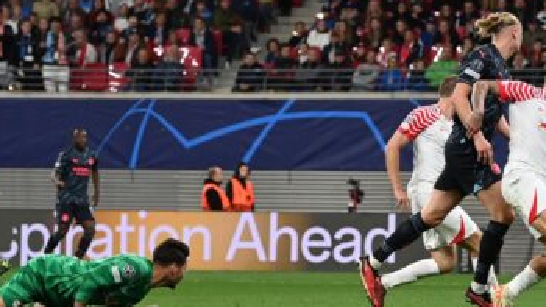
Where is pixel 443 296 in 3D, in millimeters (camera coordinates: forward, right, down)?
(23033, 1928, 1620)

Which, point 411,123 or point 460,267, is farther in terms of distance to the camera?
point 460,267

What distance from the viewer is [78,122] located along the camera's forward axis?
38315 mm

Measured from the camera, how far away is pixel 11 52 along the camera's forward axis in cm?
3967

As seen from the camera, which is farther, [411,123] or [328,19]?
[328,19]

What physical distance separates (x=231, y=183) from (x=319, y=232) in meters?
2.13

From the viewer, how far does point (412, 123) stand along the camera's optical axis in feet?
68.4

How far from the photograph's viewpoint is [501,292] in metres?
16.0

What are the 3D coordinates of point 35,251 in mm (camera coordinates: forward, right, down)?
(35154, -4110, 1697)

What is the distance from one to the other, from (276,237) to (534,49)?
546 centimetres

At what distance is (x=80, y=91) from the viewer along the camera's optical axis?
127ft

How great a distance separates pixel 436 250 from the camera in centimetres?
2025

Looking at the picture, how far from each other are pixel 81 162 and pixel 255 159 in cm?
505

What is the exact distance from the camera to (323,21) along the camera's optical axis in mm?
38378

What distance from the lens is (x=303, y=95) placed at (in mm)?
37084

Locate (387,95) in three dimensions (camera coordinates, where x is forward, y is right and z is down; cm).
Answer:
(3617, 203, -102)

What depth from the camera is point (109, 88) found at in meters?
38.6

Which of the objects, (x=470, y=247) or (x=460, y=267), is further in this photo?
(x=460, y=267)

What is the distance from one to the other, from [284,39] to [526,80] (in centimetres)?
655

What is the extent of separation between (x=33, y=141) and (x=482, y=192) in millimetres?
21640

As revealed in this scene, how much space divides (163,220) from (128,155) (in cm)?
364
